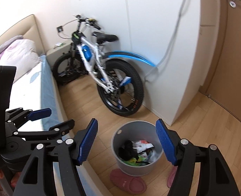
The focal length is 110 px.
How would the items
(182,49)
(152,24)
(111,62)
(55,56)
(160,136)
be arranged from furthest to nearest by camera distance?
(55,56) → (111,62) → (152,24) → (182,49) → (160,136)

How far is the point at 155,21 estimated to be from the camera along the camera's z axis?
372mm

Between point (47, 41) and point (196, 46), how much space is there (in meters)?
1.667

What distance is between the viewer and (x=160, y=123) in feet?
0.343

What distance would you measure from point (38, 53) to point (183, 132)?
178.6 centimetres

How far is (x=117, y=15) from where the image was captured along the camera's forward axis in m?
0.529

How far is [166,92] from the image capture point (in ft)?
1.907

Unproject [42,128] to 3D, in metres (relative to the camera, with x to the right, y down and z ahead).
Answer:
(-0.224, 0.089, 0.239)

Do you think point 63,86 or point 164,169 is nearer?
point 164,169

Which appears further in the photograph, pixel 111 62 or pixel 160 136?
pixel 111 62

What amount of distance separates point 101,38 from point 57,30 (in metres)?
1.088

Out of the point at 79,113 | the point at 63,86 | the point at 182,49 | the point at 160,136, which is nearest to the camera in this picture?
the point at 160,136

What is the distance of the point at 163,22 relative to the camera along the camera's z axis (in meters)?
0.346

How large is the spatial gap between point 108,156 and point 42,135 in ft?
2.114

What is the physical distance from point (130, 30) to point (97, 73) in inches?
16.76

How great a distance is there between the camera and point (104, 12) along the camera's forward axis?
1.973 feet

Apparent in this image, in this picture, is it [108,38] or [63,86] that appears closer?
[108,38]

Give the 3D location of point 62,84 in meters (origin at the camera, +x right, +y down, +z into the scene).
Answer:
(-0.794, -0.181, 1.306)

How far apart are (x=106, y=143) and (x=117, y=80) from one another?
0.456 metres

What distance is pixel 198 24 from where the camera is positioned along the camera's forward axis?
9.24 inches

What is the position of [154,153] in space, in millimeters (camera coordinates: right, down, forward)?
(203, 346, 584)

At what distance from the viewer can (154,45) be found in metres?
0.467

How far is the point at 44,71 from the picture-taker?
671 mm
